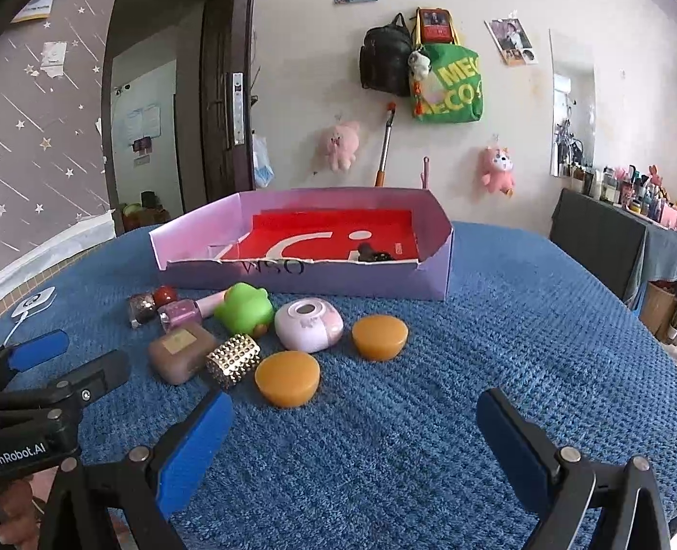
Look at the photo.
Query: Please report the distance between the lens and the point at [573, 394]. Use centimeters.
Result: From where the picture was taken, the point at [573, 394] is about 13.6cm away.
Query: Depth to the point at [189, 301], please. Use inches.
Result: Seen from the camera, the point at [189, 301] lies at a depth of 9.4in.
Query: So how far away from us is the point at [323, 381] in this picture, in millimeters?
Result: The point at [323, 381] is at a depth of 173mm.
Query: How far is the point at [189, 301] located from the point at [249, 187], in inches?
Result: From the point at [189, 301] to the point at [249, 187] it is 28.4in.
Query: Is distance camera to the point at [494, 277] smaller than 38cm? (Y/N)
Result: Y
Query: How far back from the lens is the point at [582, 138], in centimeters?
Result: The distance between the lens and the point at [582, 138] is 107.0cm.
